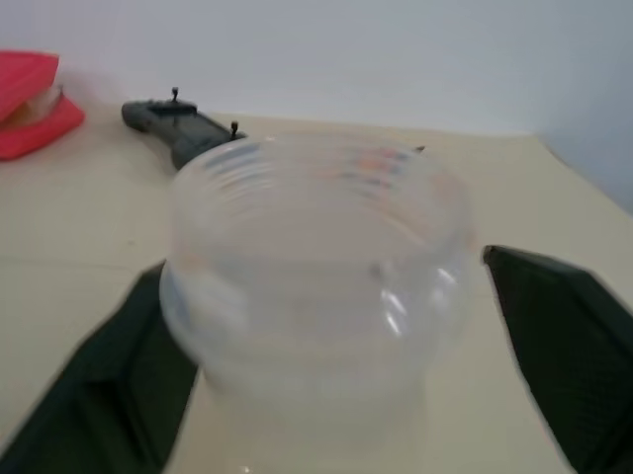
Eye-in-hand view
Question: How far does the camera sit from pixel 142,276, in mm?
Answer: Approximately 77 millimeters.

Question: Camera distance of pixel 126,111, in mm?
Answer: Roughly 564 millimeters from the viewpoint.

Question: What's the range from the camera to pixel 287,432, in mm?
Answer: Roughly 199 millimeters.

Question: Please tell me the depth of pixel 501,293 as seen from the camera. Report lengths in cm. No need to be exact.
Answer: Estimated at 9 centimeters.

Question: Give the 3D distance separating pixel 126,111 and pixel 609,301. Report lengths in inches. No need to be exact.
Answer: Close to 24 inches.

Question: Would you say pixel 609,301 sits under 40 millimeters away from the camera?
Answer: no

